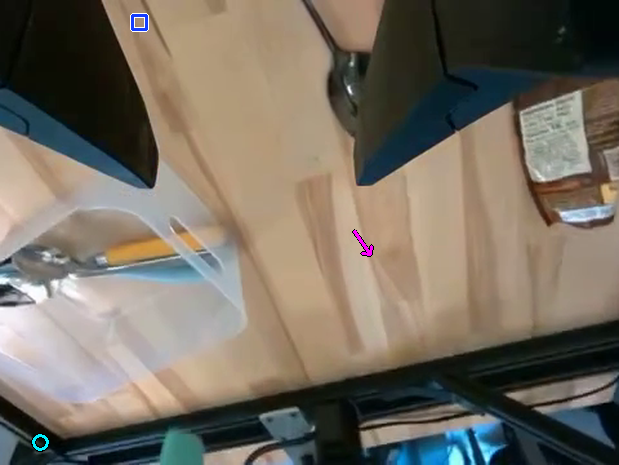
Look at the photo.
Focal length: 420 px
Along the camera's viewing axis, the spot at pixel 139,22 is 24.7 cm out.
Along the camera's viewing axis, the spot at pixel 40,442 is 50.9 cm out.
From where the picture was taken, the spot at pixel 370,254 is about 38.2 cm away.
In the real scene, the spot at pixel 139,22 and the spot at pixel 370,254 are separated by 25.3 cm, point to point.
